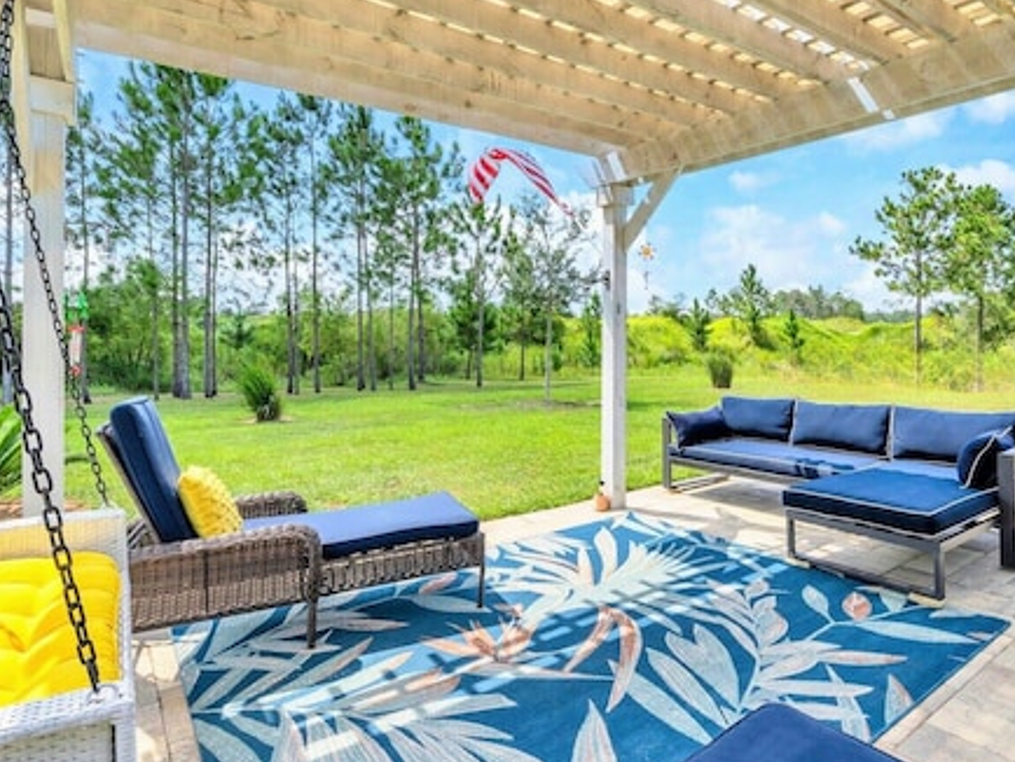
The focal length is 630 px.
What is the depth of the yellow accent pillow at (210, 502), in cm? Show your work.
Endpoints: (191, 466), (224, 535)
Real size ≈ 33.7 cm
Size in pixels = sqrt((224 - 191)^2 + (535 - 466)^2) = 76 px
Depth = focal length * real size / size in pixels = 630 * 33.7 / 76 = 279.4 cm
